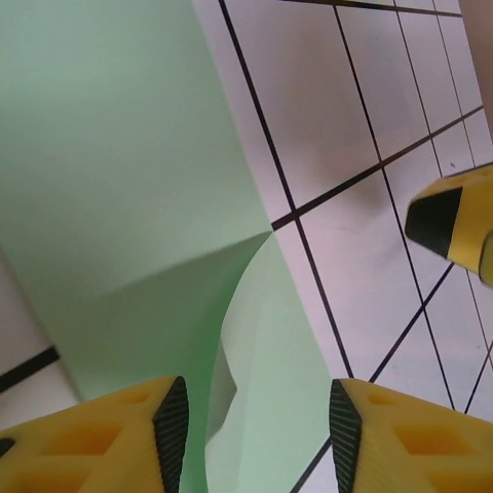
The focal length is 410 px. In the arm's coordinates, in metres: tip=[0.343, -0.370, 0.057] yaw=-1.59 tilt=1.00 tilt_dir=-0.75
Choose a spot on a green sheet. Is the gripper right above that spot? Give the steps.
Green sheet: at (80, 113)
Where the gripper would land: (150, 382)
Error right in the picture ≈ -0.030 m
Error up in the picture ≈ 0.077 m
Picture right, in the arm's axes = (cos(yaw), sin(yaw)) = (cos(-1.59), sin(-1.59)) = (-0.019, -1.000)
Picture up, in the arm's axes = (-sin(yaw), cos(yaw)) = (1.000, -0.019)
Move = error right × picture right + error up × picture up = -0.030 × (-0.019, -1.000) + 0.077 × (1.000, -0.019) = (0.078, 0.029) m
New position = tip + move = (0.343, -0.370) + (0.078, 0.029) = (0.421, -0.341) m
Distance to move = √(0.078² + 0.029²) = 0.083 m
Lined up (within 0.02 m)? 0.083 ≥ 0.02, so no
